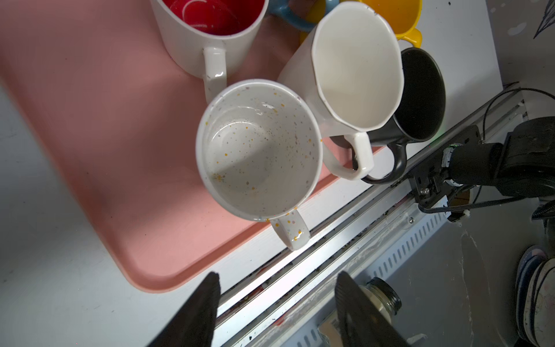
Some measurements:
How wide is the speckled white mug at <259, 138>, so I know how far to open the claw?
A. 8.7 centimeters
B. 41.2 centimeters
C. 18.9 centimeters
A. 8.7 centimeters
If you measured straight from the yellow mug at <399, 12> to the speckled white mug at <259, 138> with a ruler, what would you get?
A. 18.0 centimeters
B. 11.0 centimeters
A. 18.0 centimeters
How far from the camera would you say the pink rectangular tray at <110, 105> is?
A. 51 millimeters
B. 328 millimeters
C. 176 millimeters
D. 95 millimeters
C. 176 millimeters
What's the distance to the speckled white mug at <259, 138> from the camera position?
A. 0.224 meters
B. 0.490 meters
A. 0.224 meters
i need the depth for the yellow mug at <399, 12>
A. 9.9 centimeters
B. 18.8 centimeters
B. 18.8 centimeters
